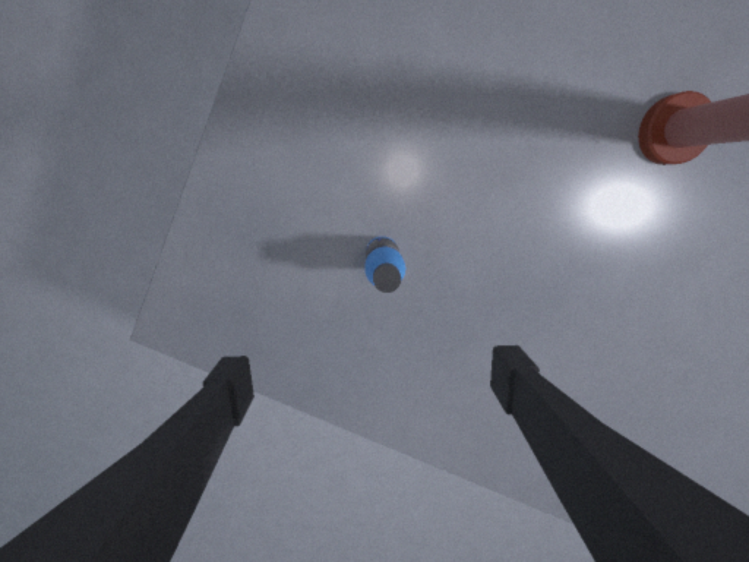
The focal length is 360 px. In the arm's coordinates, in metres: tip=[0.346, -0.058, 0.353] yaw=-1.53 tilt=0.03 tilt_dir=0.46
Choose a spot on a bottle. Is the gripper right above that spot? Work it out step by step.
Bottle: pixel (385, 271)
Where the gripper would land: (369, 233)
Error right in the image: about 0.015 m
Error up in the image: about -0.021 m
Image right, in the arm's axes = (cos(yaw), sin(yaw)) = (cos(-1.53), sin(-1.53)) = (0.041, -0.999)
Image up, in the arm's axes = (-sin(yaw), cos(yaw)) = (0.999, 0.041)
Move = error right * image right + error up * image up = 0.015 * (0.041, -0.999) + (-0.021) * (0.999, 0.041) = (-0.020, -0.016) m
Goal = tip + move = (0.346, -0.058) + (-0.020, -0.016) = (0.326, -0.074) m
Length of the move = sqrt((-0.020)^2 + (-0.016)^2) = 0.026 m
Lined up (within 0.02 m)? 0.026 >= 0.02, so no
